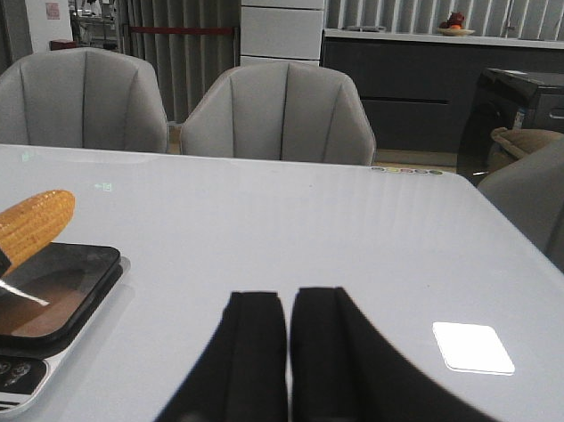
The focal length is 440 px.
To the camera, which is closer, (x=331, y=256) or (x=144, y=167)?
(x=331, y=256)

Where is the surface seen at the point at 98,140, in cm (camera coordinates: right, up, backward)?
(-48.7, 18.8, -116.3)

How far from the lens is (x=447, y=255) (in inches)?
22.01

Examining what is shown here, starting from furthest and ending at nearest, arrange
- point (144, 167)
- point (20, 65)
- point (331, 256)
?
point (20, 65) > point (144, 167) > point (331, 256)

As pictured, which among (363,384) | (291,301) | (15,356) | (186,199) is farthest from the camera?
(186,199)

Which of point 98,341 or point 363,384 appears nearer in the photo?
point 363,384

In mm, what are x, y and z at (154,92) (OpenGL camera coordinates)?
(-323, 301, -1106)

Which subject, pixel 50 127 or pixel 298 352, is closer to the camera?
pixel 298 352

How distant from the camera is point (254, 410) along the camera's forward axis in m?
0.071

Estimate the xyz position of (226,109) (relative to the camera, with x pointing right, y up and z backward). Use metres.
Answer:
(-0.142, 0.263, -1.123)

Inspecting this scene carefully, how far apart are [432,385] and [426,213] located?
2.093 ft

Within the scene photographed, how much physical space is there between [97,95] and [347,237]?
2.829ft

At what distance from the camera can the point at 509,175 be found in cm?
75.8

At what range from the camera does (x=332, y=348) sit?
0.088 m

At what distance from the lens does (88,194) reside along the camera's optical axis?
0.681 metres

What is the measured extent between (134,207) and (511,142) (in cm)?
137.5

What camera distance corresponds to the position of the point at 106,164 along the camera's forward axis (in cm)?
81.8

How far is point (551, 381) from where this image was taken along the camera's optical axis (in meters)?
0.371

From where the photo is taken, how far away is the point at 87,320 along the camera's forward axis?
371mm

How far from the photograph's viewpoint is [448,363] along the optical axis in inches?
15.09

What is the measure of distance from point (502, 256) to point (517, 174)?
252 mm

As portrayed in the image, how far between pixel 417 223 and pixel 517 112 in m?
1.357

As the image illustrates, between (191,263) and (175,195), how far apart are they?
0.216 m
